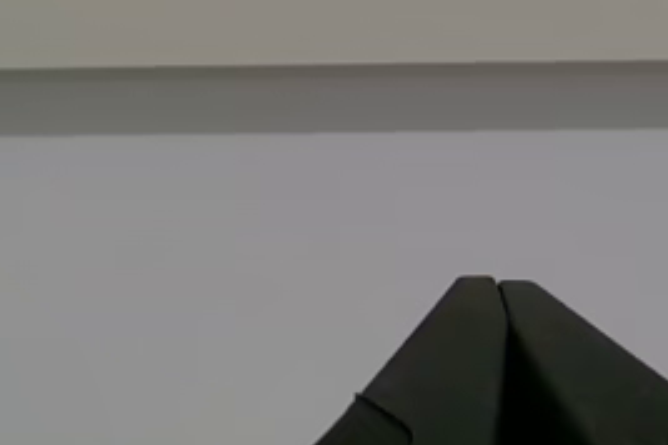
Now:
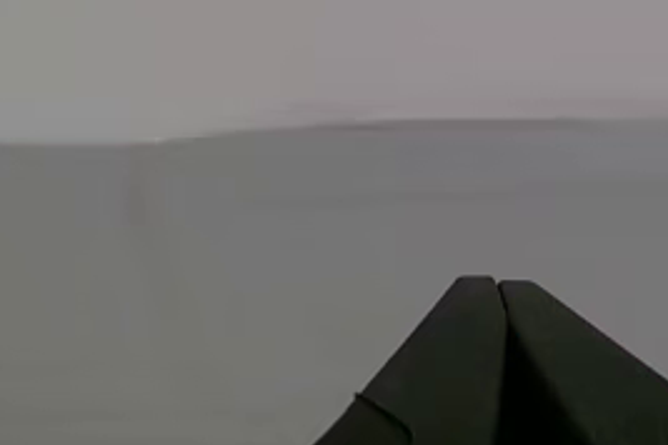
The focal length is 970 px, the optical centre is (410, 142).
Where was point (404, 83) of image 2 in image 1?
out of view
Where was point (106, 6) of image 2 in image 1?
[111, 388]
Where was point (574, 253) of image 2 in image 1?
out of view
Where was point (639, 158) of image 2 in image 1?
out of view
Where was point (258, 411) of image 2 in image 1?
out of view
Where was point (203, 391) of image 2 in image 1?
out of view
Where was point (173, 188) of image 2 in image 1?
out of view
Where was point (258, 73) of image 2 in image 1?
out of view
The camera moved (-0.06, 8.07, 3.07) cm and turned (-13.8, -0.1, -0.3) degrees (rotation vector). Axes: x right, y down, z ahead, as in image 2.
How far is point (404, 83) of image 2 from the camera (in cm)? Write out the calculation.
In image 1: out of view, so can't triangulate
Depth by eye: about 55.2 cm
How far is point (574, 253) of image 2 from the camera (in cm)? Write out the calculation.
In image 1: out of view, so can't triangulate
Depth by eye: about 47.9 cm
